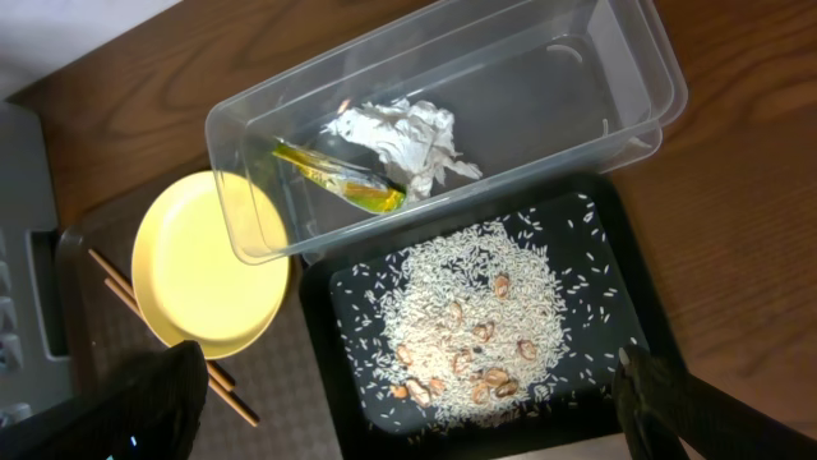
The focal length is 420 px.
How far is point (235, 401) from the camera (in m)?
0.410
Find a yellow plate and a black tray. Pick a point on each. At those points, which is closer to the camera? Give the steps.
Yellow plate: at (208, 295), depth ~ 42.8 cm
Black tray: at (557, 202), depth ~ 34.7 cm
Depths: 34.7 < 42.8
Answer: black tray
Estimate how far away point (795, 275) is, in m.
0.302
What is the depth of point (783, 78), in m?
0.314
